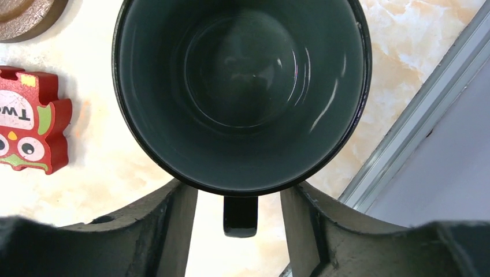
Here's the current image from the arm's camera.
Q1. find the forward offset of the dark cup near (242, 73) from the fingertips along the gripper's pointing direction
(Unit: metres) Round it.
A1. 0.05 m

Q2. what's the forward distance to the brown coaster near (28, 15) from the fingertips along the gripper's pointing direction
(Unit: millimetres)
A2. 79 mm

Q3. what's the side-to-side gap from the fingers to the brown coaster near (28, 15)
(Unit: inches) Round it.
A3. left: 5 in

